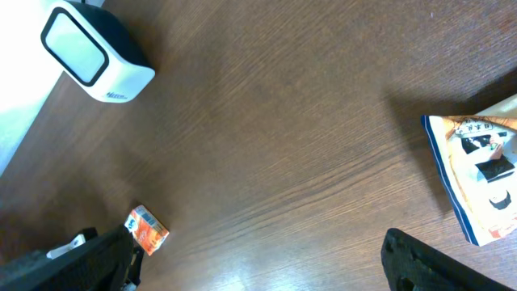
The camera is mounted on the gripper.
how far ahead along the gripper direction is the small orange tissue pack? 0.280 m
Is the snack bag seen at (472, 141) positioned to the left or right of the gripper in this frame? Right
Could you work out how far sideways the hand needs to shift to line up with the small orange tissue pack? 0.188 m left
